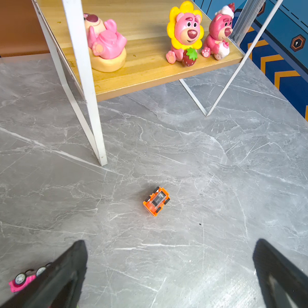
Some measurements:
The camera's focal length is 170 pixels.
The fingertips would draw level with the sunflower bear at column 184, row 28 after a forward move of 20.1 centimetres.
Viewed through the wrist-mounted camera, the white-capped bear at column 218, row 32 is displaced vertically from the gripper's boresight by 11.9 centimetres up.
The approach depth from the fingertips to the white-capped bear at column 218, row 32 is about 23.8 centimetres.
